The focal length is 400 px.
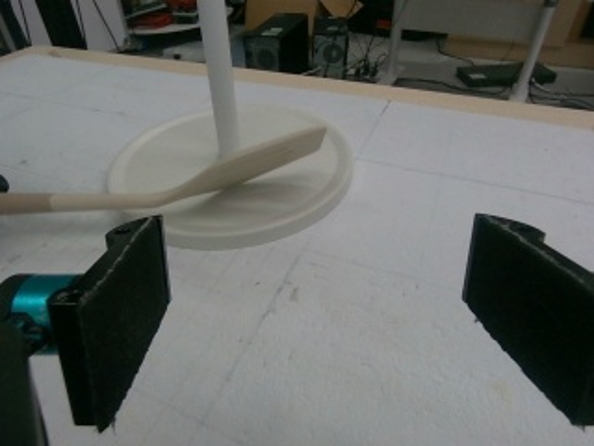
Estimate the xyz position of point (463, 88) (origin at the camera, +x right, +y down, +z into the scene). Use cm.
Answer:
(84.1, -68.6, 209.5)

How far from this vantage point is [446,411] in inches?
7.56

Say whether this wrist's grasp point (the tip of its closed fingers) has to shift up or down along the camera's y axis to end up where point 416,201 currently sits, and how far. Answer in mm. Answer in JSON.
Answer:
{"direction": "up", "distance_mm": 23}

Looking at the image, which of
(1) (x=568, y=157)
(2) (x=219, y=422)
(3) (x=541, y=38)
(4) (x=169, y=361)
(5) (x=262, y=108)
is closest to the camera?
(2) (x=219, y=422)

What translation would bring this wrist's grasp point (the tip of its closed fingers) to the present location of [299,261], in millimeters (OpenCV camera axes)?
(-1, 19, 154)

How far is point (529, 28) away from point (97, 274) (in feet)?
6.90

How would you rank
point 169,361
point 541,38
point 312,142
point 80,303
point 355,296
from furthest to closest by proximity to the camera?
point 541,38
point 312,142
point 355,296
point 169,361
point 80,303

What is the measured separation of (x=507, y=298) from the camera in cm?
8.7

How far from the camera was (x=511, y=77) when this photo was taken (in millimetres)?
1997

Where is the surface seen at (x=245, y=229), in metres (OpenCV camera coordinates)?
(-0.035, 0.004, 0.275)

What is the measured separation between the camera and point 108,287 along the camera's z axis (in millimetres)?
70

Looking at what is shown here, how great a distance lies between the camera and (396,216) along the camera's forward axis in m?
0.30

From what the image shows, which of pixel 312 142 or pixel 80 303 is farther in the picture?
pixel 312 142

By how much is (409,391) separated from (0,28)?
2.41m

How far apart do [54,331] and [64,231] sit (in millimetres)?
268

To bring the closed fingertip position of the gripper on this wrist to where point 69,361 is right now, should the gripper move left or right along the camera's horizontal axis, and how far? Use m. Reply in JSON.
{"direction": "left", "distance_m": 0.039}

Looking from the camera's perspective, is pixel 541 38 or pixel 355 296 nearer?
pixel 355 296

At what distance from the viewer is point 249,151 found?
0.28 meters

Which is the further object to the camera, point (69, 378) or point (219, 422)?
point (219, 422)

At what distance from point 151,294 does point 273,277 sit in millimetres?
169

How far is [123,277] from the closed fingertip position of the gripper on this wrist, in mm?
52

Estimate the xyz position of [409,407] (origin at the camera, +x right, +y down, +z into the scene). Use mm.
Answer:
(53, 87, 193)

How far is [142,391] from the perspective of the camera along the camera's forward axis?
0.20 m

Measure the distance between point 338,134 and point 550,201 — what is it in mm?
176

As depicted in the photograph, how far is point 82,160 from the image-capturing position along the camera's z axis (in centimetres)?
37.0

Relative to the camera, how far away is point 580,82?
2.03 m

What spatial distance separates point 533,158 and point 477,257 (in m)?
0.31
